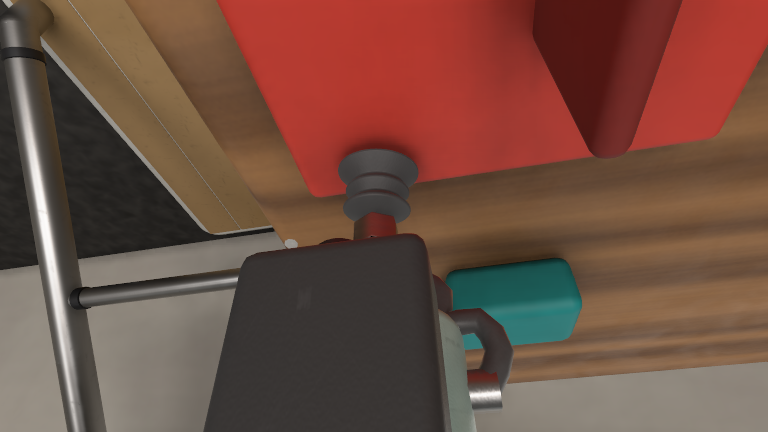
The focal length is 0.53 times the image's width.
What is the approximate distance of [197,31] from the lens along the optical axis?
0.109m

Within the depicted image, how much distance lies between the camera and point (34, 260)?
61.04 inches

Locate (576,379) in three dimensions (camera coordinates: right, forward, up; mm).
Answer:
(452, 984, -384)

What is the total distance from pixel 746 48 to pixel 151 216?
152.9cm

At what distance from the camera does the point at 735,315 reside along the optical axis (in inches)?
9.90

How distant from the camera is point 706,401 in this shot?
908 mm

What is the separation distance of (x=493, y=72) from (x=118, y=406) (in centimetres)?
141.5

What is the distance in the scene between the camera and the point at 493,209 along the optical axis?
0.168 metres

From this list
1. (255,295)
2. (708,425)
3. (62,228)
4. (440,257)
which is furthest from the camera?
(708,425)

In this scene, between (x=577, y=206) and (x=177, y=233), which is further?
(x=177, y=233)

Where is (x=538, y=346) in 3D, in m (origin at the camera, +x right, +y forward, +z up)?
(0.104, 0.281, -0.087)

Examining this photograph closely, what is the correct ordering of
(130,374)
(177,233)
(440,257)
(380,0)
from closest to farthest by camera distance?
(380,0) → (440,257) → (130,374) → (177,233)

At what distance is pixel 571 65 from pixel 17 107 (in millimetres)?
863

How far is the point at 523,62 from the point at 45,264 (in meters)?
0.818

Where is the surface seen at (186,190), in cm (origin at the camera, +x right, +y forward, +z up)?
(-50.8, 107.7, 6.6)

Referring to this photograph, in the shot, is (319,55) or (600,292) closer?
(319,55)

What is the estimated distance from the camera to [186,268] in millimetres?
1424

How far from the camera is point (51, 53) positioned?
0.784 metres

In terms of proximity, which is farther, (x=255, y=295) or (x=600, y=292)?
(x=600, y=292)

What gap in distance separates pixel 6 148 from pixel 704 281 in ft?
4.982

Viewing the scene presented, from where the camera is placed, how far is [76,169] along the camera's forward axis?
1203mm

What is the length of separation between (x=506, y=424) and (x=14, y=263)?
5.870 ft

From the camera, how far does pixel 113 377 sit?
1217mm
